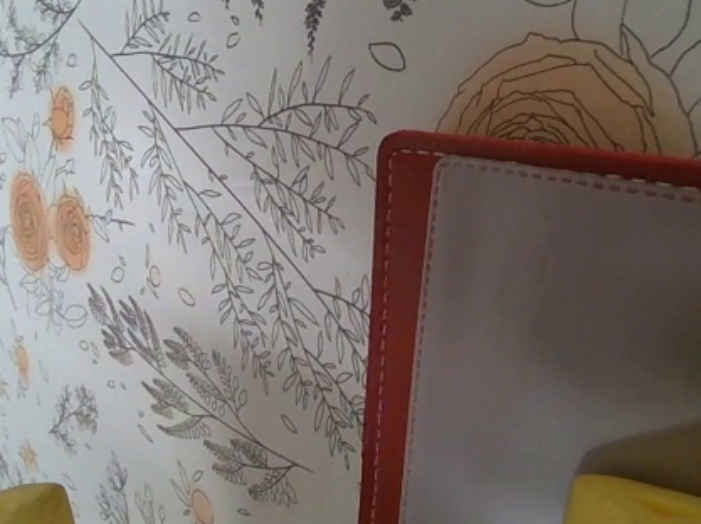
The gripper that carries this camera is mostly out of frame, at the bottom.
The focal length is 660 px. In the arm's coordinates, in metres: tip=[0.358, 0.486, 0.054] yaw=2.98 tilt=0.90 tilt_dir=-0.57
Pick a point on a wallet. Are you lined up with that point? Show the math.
Wallet: pixel (567, 294)
Spot straight below the gripper: (438, 455)
Gap right in the image ≈ 0.022 m
Gap up in the image ≈ 0.030 m
Image right, in the arm's axes = (cos(yaw), sin(yaw)) = (cos(2.98), sin(2.98)) = (-0.987, 0.161)
Image up, in the arm's axes = (-sin(yaw), cos(yaw)) = (-0.161, -0.987)
Move = gap right · image right + gap up · image up = 0.022 · (-0.987, 0.161) + 0.030 · (-0.161, -0.987) = (-0.027, -0.026) m
Target = tip + move = (0.358, 0.486) + (-0.027, -0.026) = (0.331, 0.460) m
Length of the move = √((-0.027)² + (-0.026)²) = 0.037 m
Lined up (within 0.02 m)? 0.037 ≥ 0.02, so no
